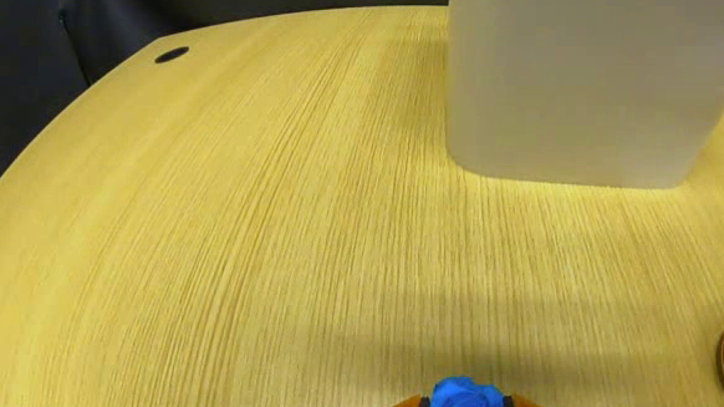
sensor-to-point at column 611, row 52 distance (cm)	15
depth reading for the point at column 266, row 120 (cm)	30
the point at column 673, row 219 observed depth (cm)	18
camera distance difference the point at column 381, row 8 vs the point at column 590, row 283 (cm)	35
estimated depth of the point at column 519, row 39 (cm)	16
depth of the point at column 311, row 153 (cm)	26
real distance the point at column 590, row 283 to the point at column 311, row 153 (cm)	19
